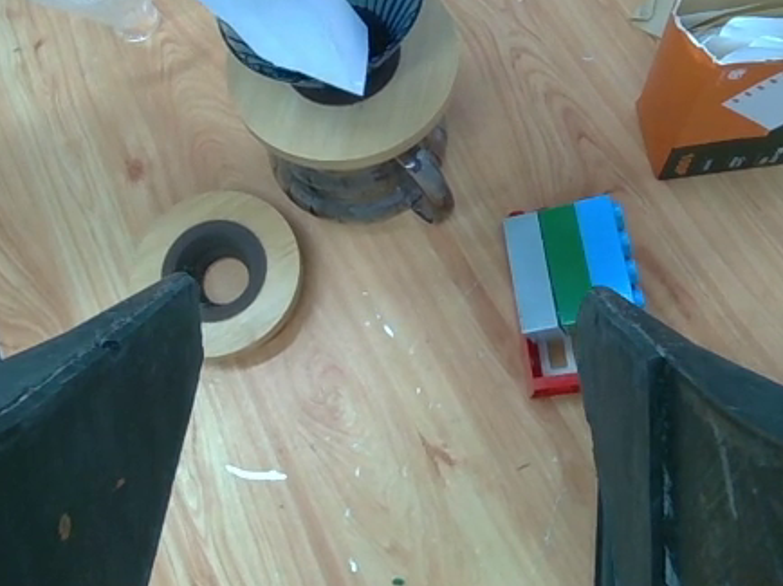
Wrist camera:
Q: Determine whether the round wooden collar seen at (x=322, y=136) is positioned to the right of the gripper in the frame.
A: No.
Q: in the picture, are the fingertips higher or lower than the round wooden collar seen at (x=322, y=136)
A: Lower.
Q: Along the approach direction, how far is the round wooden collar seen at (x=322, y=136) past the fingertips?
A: 19 cm.
